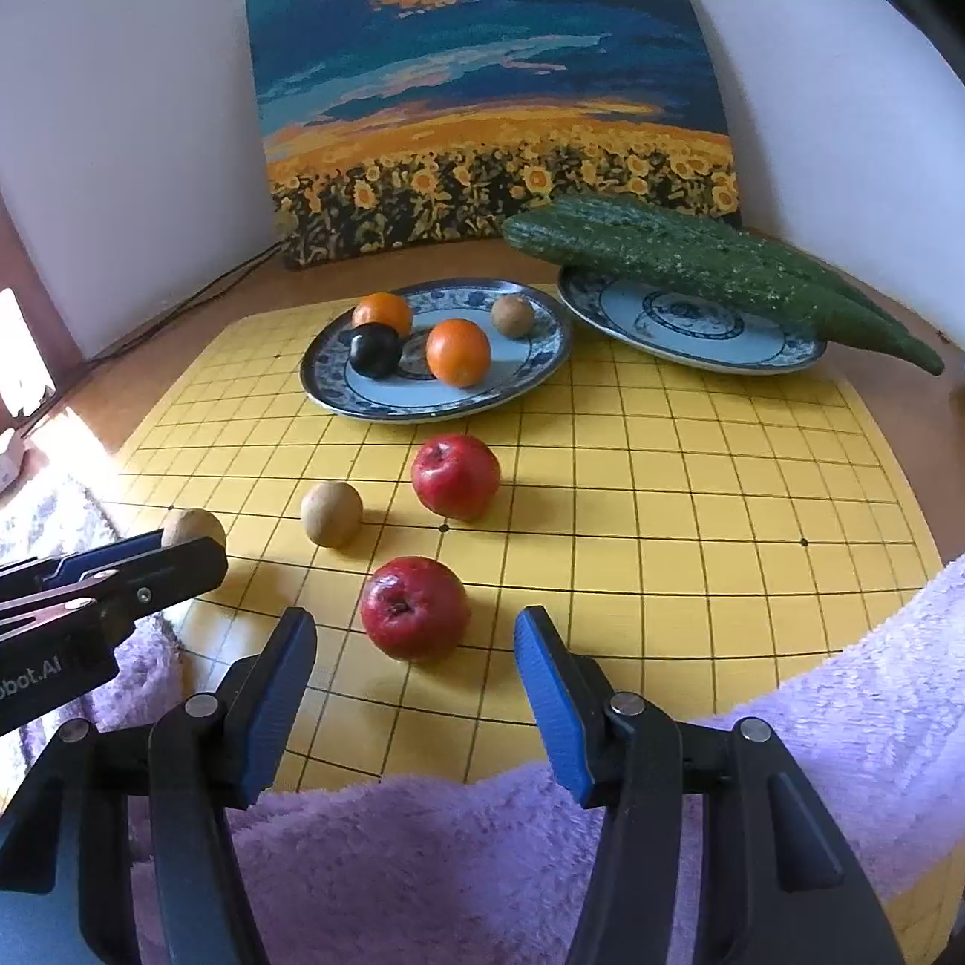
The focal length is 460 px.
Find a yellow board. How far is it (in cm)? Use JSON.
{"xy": [676, 519], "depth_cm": 14.7}
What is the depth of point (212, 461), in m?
0.227
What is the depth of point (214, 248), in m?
0.466
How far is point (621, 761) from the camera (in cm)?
6.2
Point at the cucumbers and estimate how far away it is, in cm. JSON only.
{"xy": [698, 267], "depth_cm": 19.1}
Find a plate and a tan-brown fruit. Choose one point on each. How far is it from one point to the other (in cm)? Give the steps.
Plate: at (335, 393), depth ≈ 22.7 cm
Tan-brown fruit: at (331, 512), depth ≈ 15.8 cm
Gap across the image ≈ 6.0 cm
Depth gap = 22.7 − 15.8 = 6.9 cm
Straight-line distance = √(gap across the image² + depth gap²) = √(6.0² + 6.9²) = 9.1 cm
